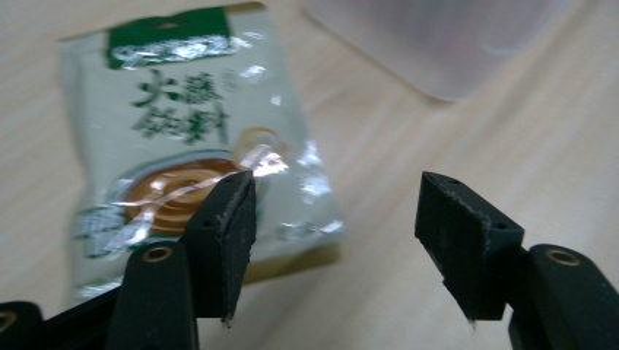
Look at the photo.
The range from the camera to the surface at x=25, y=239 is 14.9 centimeters.
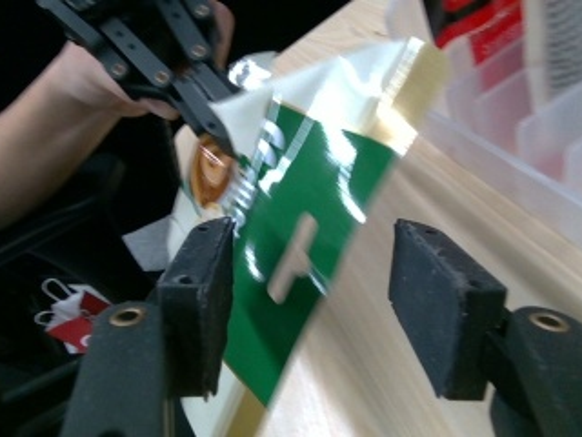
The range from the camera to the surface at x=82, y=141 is 34.0 centimeters.
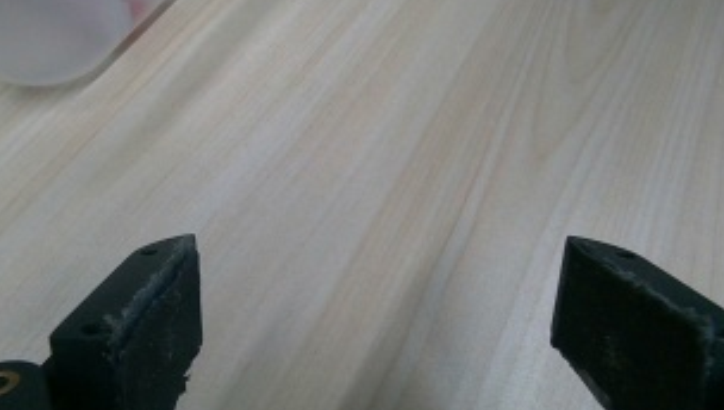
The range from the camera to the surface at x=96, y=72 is 15.9 centimeters.
